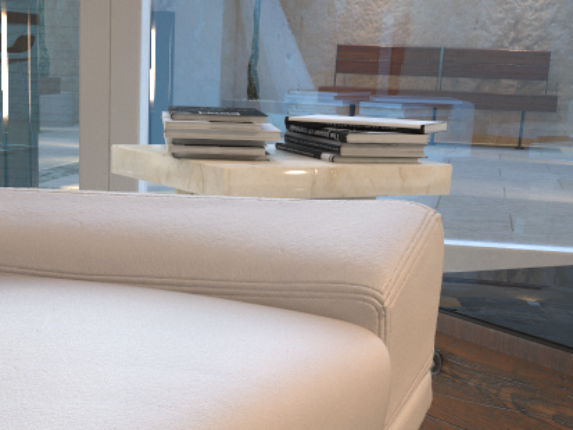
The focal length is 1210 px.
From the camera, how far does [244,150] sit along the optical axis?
7.47 ft

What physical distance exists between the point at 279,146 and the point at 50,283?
1.28 meters

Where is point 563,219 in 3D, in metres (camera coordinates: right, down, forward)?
(0.73, 0.02, 3.33)

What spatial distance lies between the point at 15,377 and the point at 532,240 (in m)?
2.54

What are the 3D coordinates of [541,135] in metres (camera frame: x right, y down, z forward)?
(0.66, -0.19, 3.32)

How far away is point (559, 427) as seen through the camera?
164 cm

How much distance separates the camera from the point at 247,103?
342 centimetres

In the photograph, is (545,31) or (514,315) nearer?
(514,315)

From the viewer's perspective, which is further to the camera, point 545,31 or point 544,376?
point 545,31

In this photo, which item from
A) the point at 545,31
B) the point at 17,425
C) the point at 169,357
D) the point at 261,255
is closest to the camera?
the point at 17,425

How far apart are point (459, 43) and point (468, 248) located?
52 centimetres

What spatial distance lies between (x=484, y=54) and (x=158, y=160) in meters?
1.23

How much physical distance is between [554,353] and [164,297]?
57 cm

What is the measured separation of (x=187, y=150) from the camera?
2.26 m

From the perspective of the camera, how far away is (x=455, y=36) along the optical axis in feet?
10.9

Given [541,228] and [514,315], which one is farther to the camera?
[541,228]

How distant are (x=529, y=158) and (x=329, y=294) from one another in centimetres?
214

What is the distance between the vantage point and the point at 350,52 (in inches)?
133

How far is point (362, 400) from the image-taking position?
1.16 m

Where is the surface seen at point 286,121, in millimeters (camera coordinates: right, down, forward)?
(-2, -177, 2488)

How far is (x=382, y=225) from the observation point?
135 cm

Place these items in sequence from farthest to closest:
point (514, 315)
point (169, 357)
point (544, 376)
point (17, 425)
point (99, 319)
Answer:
point (514, 315)
point (544, 376)
point (99, 319)
point (169, 357)
point (17, 425)

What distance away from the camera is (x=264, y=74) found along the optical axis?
341 centimetres
